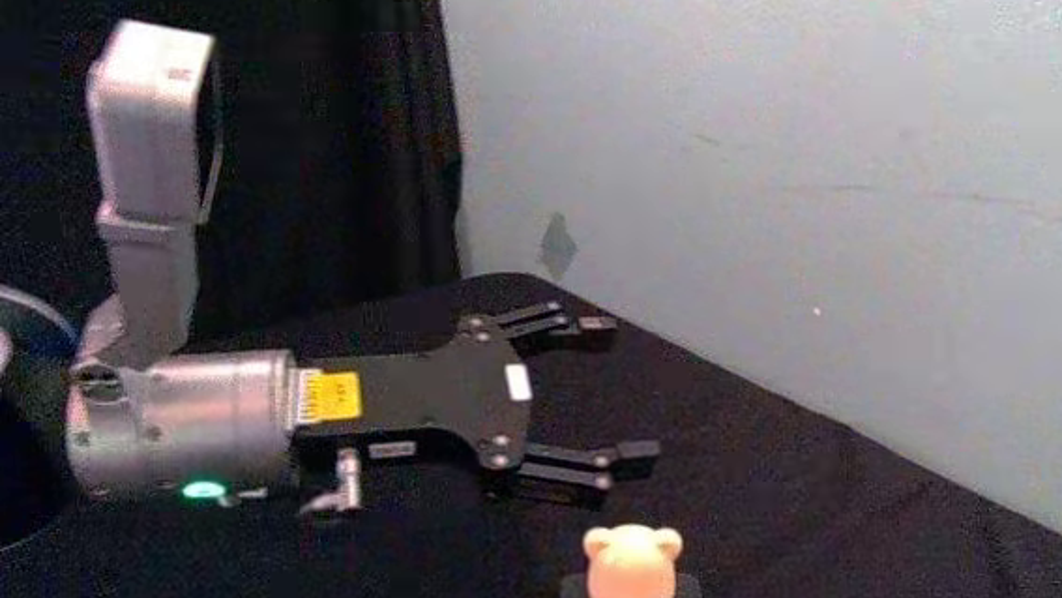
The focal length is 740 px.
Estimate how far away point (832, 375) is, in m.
0.532
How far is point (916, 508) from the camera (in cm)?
44.1
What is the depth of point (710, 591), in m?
0.387
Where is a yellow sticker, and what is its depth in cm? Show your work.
Pixel: (334, 394)
Edge pixels: (305, 398), (361, 395)
Size in the image = sqrt((361 - 305)^2 + (398 - 395)^2) = 56 px
True size: about 2.2 cm
Depth = focal length * true size / size in the image = 740 * 2.2 / 56 = 29.1 cm
